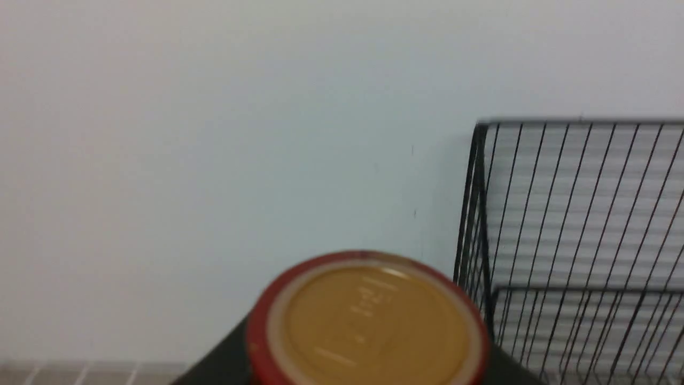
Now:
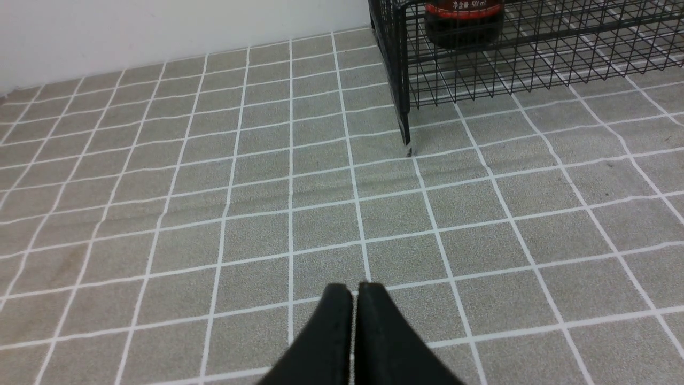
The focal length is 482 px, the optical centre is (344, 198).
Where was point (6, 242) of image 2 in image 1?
out of view
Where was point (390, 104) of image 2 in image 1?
out of view
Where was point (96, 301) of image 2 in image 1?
out of view
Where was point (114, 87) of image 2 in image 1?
out of view
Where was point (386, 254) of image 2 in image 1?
out of view
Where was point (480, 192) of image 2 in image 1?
out of view
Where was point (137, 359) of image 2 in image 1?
out of view
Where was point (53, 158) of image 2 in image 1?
out of view
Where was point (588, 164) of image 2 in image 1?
out of view
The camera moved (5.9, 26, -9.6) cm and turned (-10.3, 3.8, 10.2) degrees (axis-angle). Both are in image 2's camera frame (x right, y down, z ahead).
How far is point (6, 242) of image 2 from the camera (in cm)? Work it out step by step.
Match in image 1: out of view, so can't triangulate
Depth ≈ 36.9 cm
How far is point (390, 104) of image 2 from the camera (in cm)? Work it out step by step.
Match in image 1: out of view, so can't triangulate
Depth ≈ 44.1 cm
